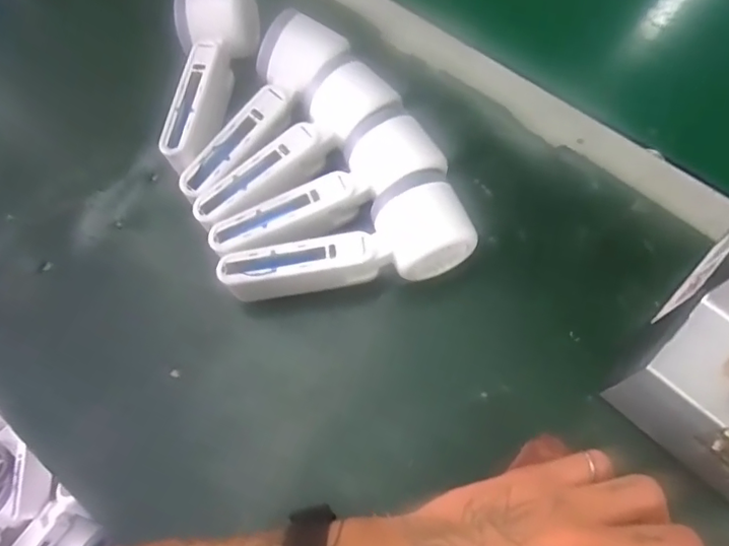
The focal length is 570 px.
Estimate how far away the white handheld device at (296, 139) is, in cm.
40.0
